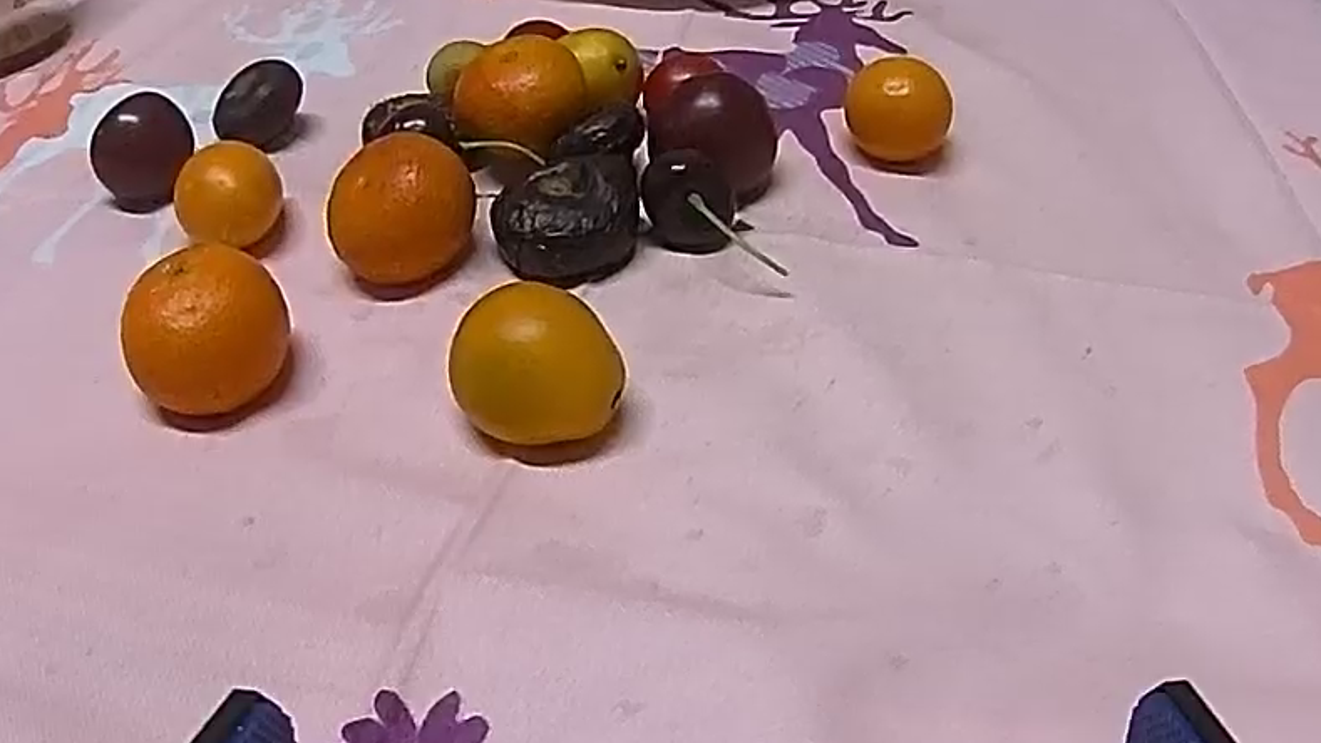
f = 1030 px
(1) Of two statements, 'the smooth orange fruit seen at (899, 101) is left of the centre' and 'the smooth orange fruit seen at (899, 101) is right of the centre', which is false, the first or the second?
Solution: the first
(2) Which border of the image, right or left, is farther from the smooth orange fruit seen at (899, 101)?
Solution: left
